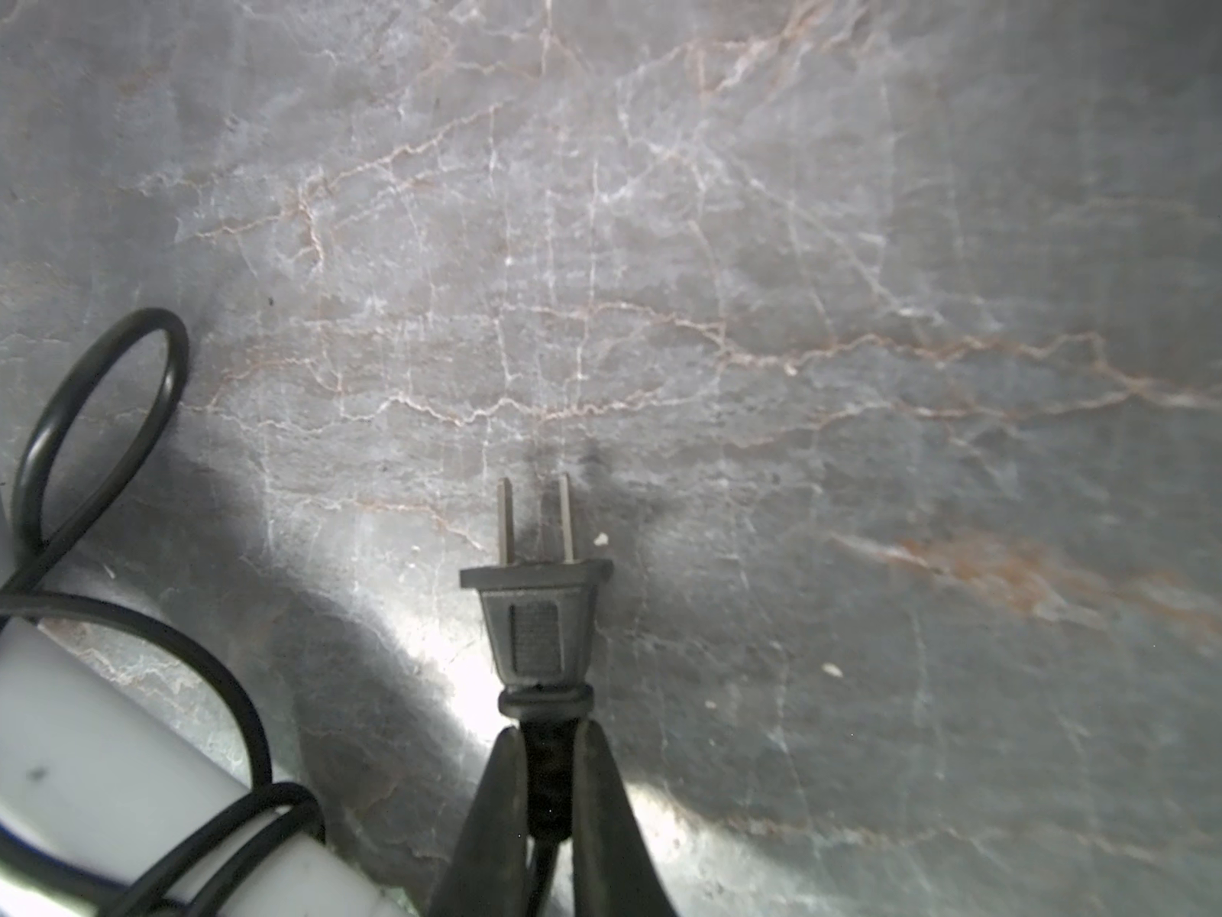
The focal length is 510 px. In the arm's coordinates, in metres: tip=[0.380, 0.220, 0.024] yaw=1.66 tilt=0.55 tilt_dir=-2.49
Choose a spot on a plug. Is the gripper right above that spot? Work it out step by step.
Plug: pixel (538, 620)
Going straight down, the gripper lands at: (551, 748)
Gap right in the picture ~ -0.001 m
Gap up in the picture ~ 0.023 m
Picture right, in the arm's axes = (cos(yaw), sin(yaw)) = (cos(1.66), sin(1.66)) = (-0.089, 0.996)
Picture up, in the arm's axes = (-sin(yaw), cos(yaw)) = (-0.996, -0.089)
Move = gap right * picture right + gap up * picture up = -0.001 * (-0.089, 0.996) + 0.023 * (-0.996, -0.089) = (-0.023, -0.003) m
Goal = tip + move = (0.380, 0.220) + (-0.023, -0.003) = (0.357, 0.217) m
Length of the move = sqrt((-0.023)**2 + (-0.003)**2) = 0.023 m
Lined up (within 0.02 m)? 0.023 >= 0.02, so no
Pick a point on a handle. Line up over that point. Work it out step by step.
Handle: pixel (68, 763)
Going straight down, the gripper lands at: (551, 748)
Gap right in the picture ~ -0.090 m
Gap up in the picture ~ -0.006 m
Picture right, in the arm's axes = (cos(yaw), sin(yaw)) = (cos(1.66), sin(1.66)) = (-0.089, 0.996)
Picture up, in the arm's axes = (-sin(yaw), cos(yaw)) = (-0.996, -0.089)
Move = gap right * picture right + gap up * picture up = -0.090 * (-0.089, 0.996) + (-0.006) * (-0.996, -0.089) = (0.014, -0.089) m
Goal = tip + move = (0.380, 0.220) + (0.014, -0.089) = (0.394, 0.131) m
Length of the move = sqrt(0.014**2 + (-0.089)**2) = 0.090 m
Lined up before the move (within 0.02 m)? 0.090 >= 0.02, so no
